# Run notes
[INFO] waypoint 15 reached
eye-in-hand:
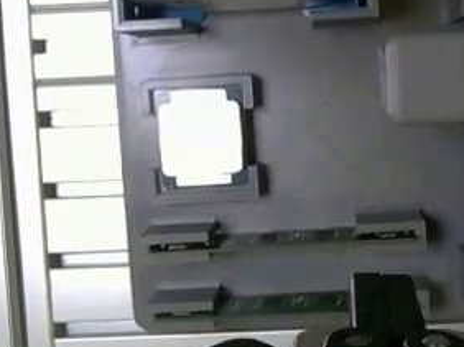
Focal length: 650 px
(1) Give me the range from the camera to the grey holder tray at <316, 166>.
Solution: about 13.6 inches
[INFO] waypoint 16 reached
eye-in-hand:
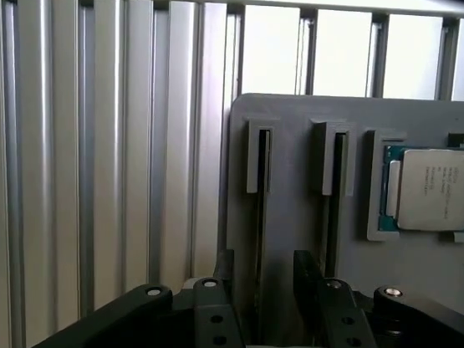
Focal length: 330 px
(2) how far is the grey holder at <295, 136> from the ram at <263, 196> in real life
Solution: about 1.6 inches
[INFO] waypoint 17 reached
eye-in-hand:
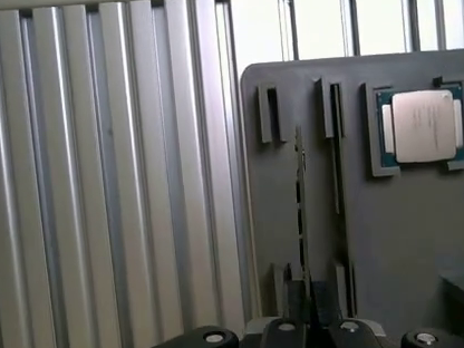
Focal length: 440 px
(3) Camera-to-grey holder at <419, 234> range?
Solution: about 10.4 inches
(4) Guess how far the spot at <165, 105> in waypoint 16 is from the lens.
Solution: about 7.3 inches
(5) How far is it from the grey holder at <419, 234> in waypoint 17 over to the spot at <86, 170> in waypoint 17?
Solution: about 8.3 inches
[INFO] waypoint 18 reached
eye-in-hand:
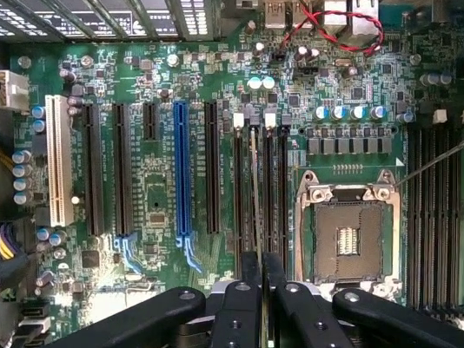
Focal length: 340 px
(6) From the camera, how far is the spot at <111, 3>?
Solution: about 9.2 inches
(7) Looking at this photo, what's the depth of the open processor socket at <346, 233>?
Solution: about 9.7 inches
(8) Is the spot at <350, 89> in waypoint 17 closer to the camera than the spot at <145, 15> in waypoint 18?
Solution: no
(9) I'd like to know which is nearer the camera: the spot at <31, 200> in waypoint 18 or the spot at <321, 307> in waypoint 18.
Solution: the spot at <321, 307> in waypoint 18
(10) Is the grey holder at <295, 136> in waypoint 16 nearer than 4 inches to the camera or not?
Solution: no
